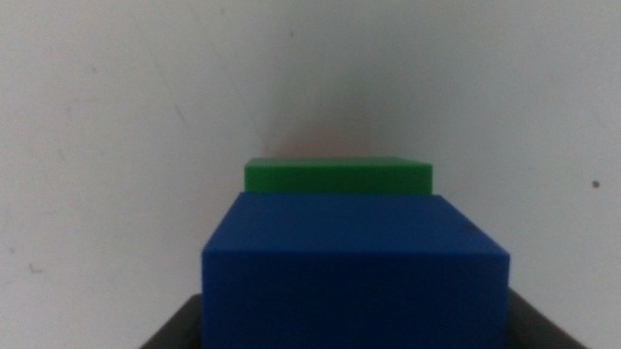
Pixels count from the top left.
1. What's the z-distance of pixel (440,1) from the camera? (Unit: cm)
Looks like 24.1 centimetres.
2. is the blue cube seen at (354,299) closer than 23 centimetres to the camera
yes
3. Quick one: pixel (383,133) or pixel (478,324), which is farther out from the camera?
Pixel (383,133), I'd say.
4. Looking at this photo, is pixel (424,249) or pixel (614,109) farther from where the picture was taken?
That would be pixel (614,109).
5. What's the distance to pixel (593,178) from the camera position? (Unit: cm)
Approximately 24.6 centimetres.
6. Range to pixel (386,237)? (Unit: cm)
Its depth is about 13.3 centimetres.
